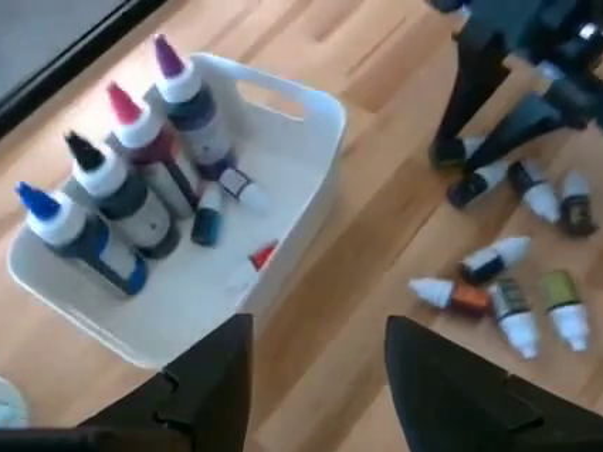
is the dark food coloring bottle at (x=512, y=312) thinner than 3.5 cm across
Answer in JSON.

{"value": true}

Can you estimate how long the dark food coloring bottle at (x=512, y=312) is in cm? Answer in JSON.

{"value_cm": 5.1}

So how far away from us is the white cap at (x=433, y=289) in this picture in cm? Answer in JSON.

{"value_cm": 29.9}

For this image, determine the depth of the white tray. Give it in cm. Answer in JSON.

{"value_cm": 32.9}

